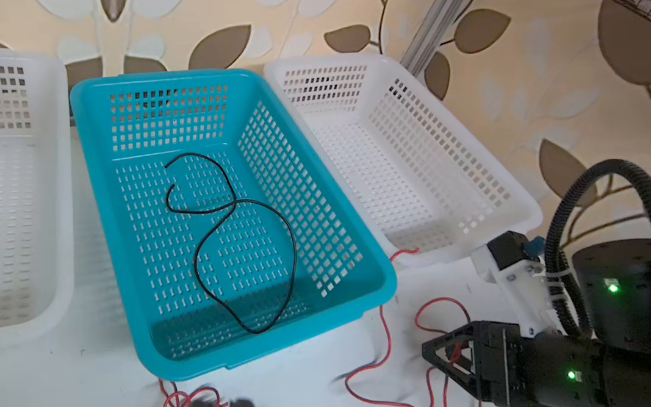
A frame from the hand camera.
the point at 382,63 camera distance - 72 cm.
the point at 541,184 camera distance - 78 cm.
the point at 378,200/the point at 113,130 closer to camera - The point at 113,130.
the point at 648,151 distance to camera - 67 cm.
